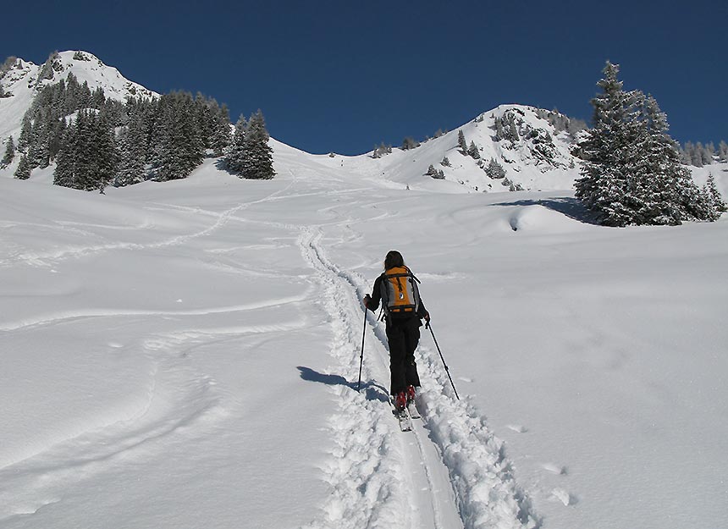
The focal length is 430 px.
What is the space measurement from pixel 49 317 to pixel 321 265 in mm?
10031

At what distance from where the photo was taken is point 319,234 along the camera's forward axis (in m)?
24.2

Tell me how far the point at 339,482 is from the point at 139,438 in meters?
1.96

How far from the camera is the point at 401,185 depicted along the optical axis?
63.8 metres

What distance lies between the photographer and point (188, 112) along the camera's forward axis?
194 ft

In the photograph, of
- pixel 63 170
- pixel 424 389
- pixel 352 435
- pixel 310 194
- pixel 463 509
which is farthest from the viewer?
pixel 63 170

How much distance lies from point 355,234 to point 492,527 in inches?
819

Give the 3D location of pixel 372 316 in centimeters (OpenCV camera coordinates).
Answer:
(18, 120, 996)

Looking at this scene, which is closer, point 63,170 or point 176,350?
point 176,350

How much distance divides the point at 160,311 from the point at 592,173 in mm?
21573

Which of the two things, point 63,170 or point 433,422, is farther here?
point 63,170

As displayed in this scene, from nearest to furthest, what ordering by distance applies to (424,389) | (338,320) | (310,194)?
(424,389)
(338,320)
(310,194)

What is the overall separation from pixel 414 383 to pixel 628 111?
23.3 m

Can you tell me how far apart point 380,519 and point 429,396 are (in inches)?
102

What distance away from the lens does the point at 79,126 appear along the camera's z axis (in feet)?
166

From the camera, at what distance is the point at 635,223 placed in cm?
2116

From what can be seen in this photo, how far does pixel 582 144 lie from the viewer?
74.9ft

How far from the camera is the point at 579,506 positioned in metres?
3.46

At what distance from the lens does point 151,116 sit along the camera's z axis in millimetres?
62906

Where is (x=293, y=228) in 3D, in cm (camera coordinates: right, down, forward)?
(-418, -210, 2569)

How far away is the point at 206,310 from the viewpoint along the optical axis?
9.27m

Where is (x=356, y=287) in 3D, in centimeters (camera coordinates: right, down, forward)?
(-21, 66, 1252)

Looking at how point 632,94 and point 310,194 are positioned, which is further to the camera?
point 310,194
